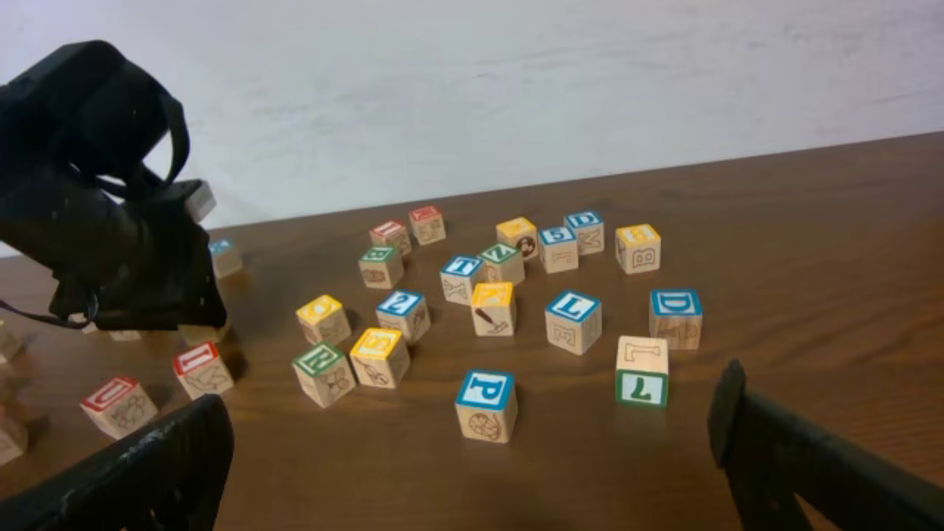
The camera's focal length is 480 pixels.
With the camera unmoved, the horizontal direction the green-faced cube at [322, 368] must move in to be centred is right.
Going from the green-faced cube at [322, 368] to the yellow-topped cube at [493, 297] in camera left/right, up/down and forward/back terms: 12.0 cm right, 4.6 cm up and 3.8 cm forward.
